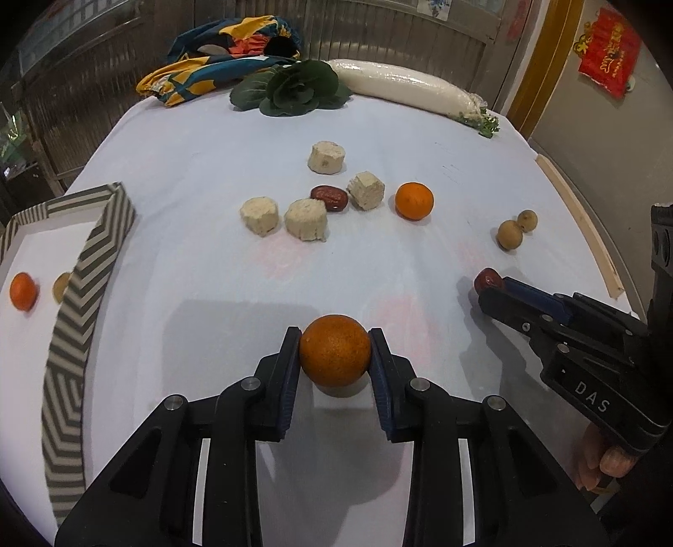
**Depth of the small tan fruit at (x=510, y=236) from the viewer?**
approx. 19.0 cm

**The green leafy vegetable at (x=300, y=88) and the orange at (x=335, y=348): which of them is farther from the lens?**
the green leafy vegetable

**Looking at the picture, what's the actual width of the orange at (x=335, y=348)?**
approx. 2.9 cm

